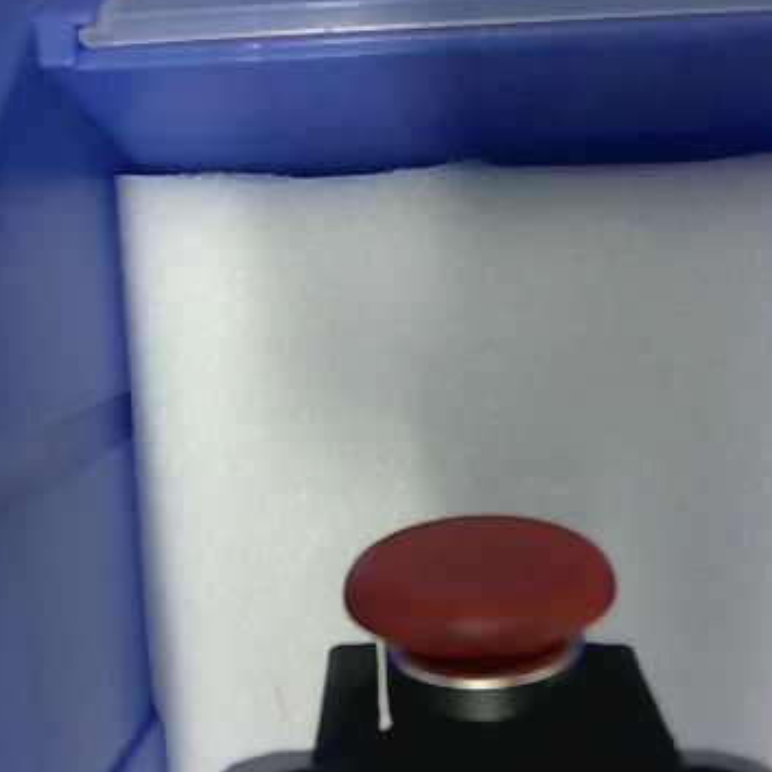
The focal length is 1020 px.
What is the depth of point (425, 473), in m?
0.242
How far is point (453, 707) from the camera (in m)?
0.135
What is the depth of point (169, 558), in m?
0.248
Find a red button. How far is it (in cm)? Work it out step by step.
Location: (477, 598)
Opposite edges: (346, 597), (613, 597)
Span in the image = 613 − 346 = 267 px
Physical span ≈ 3.8 cm
Distance = focal length × physical span / span in the image = 1020 × 3.8 / 267 = 14.5 cm
